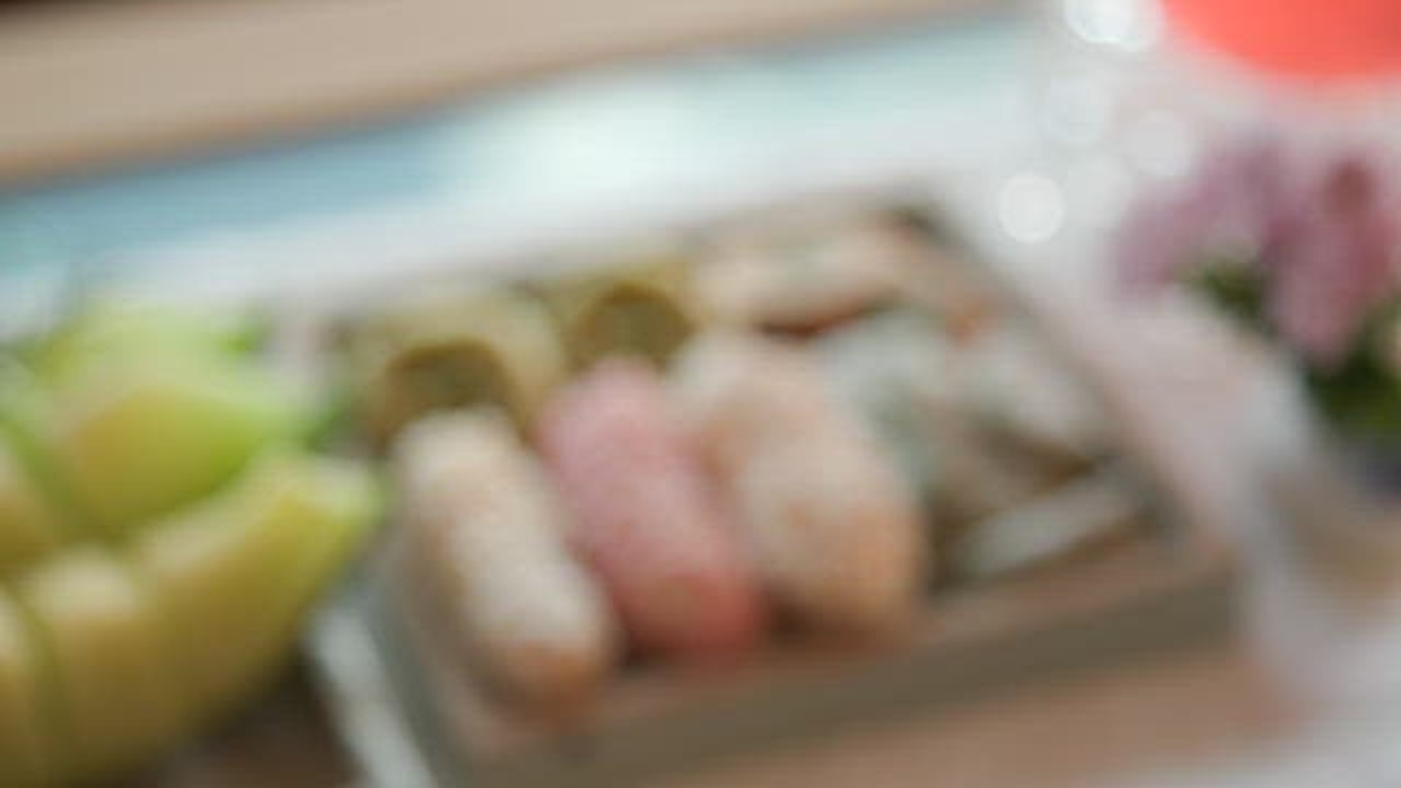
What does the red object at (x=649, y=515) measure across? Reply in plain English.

Something like 2.7 centimetres.

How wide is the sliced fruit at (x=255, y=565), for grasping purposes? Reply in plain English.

About 2.9 centimetres, judging by the image.

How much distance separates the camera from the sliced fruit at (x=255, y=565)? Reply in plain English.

That's 77.7 centimetres.

